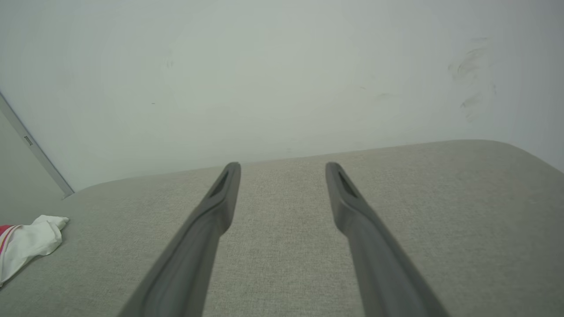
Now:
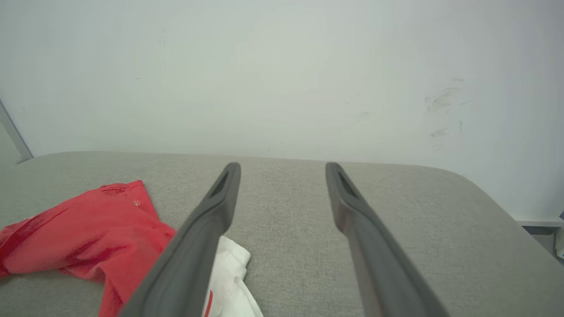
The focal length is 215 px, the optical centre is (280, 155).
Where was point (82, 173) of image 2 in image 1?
[116, 200]
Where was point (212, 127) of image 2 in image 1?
[230, 138]
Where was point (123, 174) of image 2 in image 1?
[152, 196]
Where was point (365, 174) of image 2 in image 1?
[394, 158]
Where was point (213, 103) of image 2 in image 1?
[227, 114]
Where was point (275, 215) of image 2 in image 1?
[303, 215]
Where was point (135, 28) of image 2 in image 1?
[143, 56]
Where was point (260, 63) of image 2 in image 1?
[265, 65]
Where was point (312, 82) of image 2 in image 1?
[321, 73]
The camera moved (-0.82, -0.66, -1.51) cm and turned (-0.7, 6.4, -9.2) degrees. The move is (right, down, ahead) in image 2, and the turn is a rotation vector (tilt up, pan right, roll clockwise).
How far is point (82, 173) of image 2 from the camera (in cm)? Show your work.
Same point in image 1: (116, 200)
Lens distortion: too large to triangulate
Estimated depth ≈ 44.3 cm
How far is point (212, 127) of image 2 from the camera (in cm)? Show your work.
Same point in image 1: (230, 138)
Lens distortion: small
Corrected for the turn = (230, 138) rotated by (0.7, -6.4, 9.2) degrees = (208, 125)
Shift in x = 208 - 212 = -4 px, too small to triangulate
Estimated depth ≈ 65.1 cm
